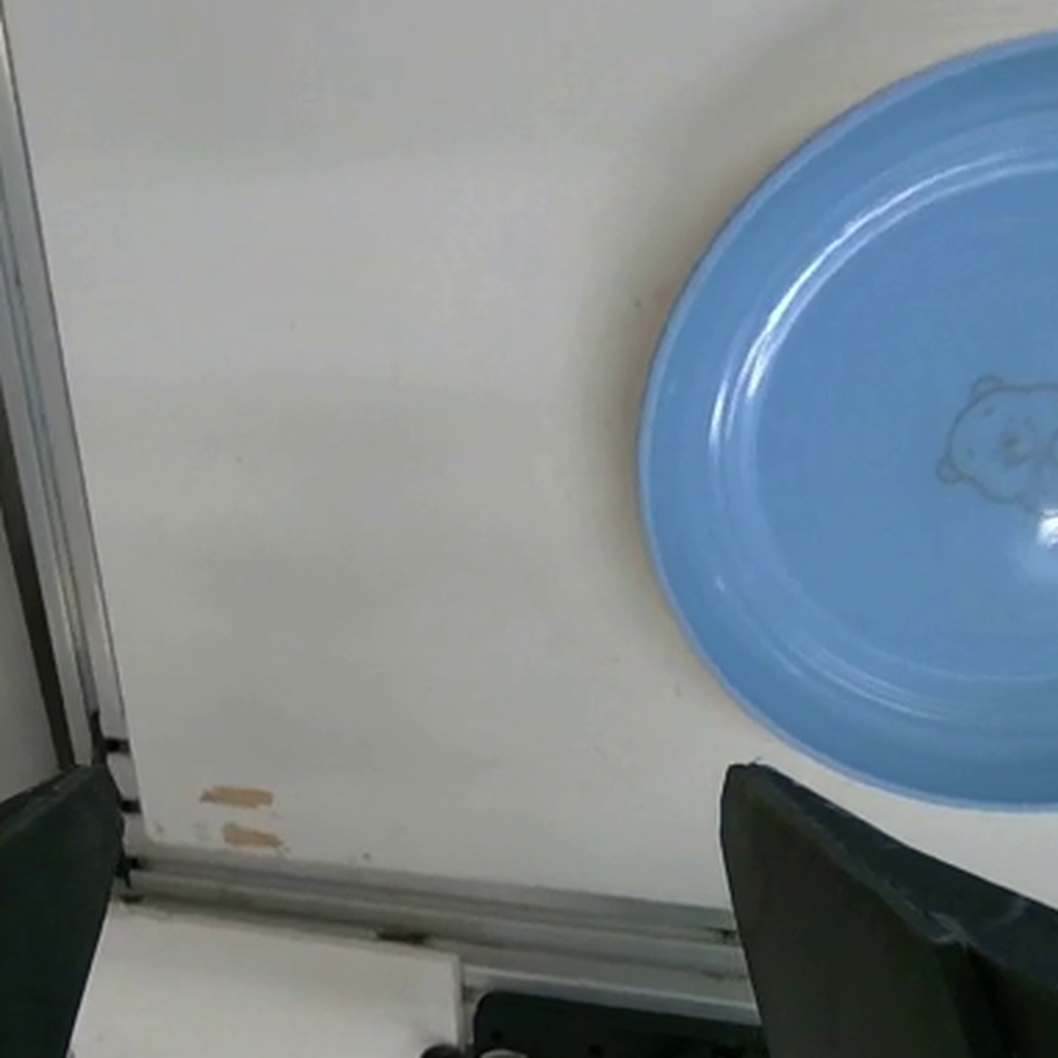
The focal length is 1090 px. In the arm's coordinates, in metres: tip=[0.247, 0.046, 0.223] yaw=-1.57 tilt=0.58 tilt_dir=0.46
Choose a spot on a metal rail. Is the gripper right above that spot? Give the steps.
Metal rail: pixel (31, 405)
Going straight down, the gripper lands at: (626, 481)
Error right in the picture ≈ -0.226 m
Error up in the picture ≈ 0.013 m
Picture right, in the arm's axes = (cos(yaw), sin(yaw)) = (cos(-1.57), sin(-1.57)) = (0.001, -1.000)
Picture up, in the arm's axes = (-sin(yaw), cos(yaw)) = (1.000, 0.001)
Move = error right × picture right + error up × picture up = -0.226 × (0.001, -1.000) + 0.013 × (1.000, 0.001) = (0.013, 0.226) m
Goal = tip + move = (0.247, 0.046) + (0.013, 0.226) = (0.260, 0.272) m
Length of the move = √(0.013² + 0.226²) = 0.226 m
Lined up (within 0.02 m)? 0.226 ≥ 0.02, so no
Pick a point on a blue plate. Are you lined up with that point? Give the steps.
Blue plate: pixel (1003, 405)
Going straight down, the gripper lands at: (626, 481)
Error right in the picture ≈ 0.103 m
Error up in the picture ≈ 0.028 m
Picture right, in the arm's axes = (cos(yaw), sin(yaw)) = (cos(-1.57), sin(-1.57)) = (0.001, -1.000)
Picture up, in the arm's axes = (-sin(yaw), cos(yaw)) = (1.000, 0.001)
Move = error right × picture right + error up × picture up = 0.103 × (0.001, -1.000) + 0.028 × (1.000, 0.001) = (0.028, -0.103) m
Goal = tip + move = (0.247, 0.046) + (0.028, -0.103) = (0.275, -0.057) m
Length of the move = √(0.028² + (-0.103)²) = 0.107 m
Lined up (within 0.02 m)? 0.107 ≥ 0.02, so no
